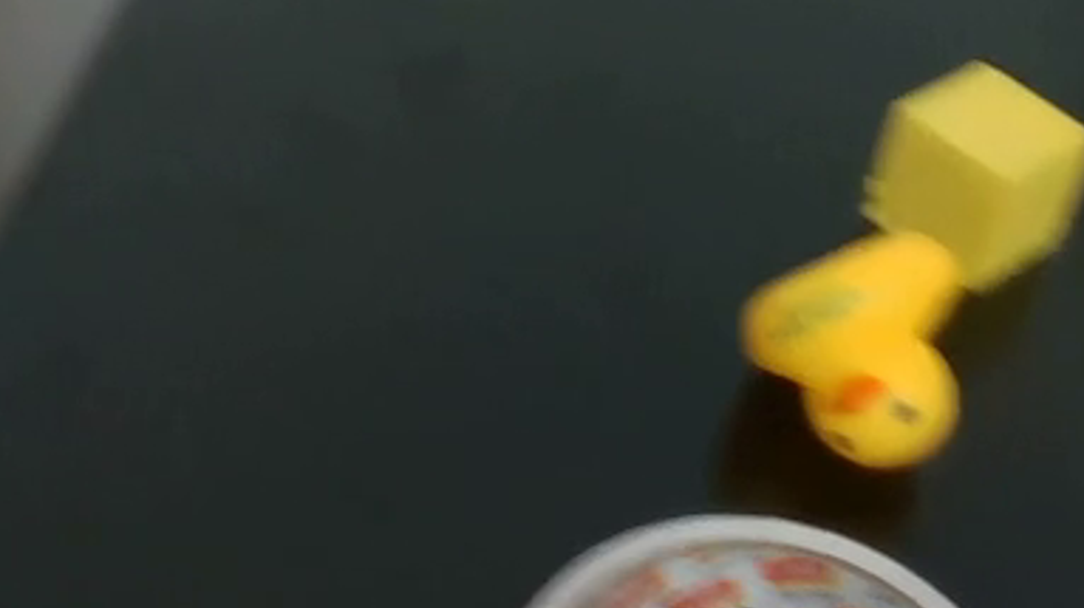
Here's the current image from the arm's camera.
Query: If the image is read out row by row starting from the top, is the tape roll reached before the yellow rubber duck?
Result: No.
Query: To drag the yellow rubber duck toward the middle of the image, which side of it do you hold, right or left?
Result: Left.
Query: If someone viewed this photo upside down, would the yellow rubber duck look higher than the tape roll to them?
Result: No.
